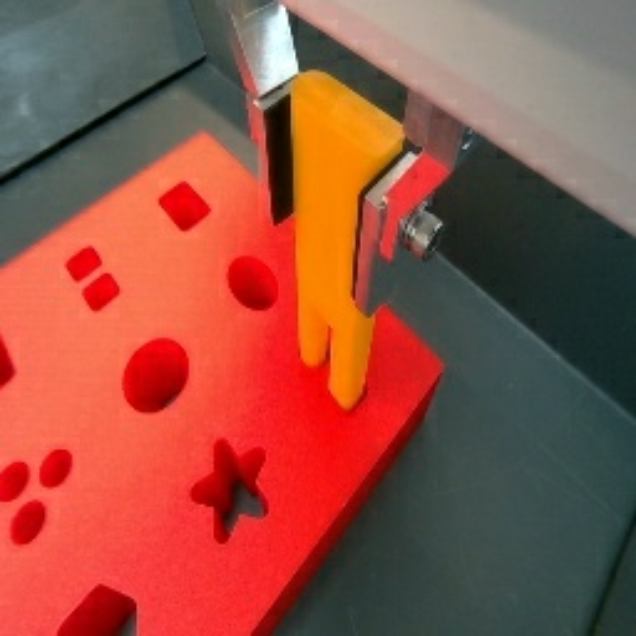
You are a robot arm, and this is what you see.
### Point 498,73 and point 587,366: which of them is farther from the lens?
Point 587,366

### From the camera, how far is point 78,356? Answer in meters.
0.218 meters

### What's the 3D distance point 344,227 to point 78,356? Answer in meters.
0.171 meters

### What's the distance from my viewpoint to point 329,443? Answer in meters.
0.196 meters

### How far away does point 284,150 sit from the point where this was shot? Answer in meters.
0.139 meters

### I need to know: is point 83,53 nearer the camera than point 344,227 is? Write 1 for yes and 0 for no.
0

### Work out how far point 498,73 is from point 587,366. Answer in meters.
0.260 meters

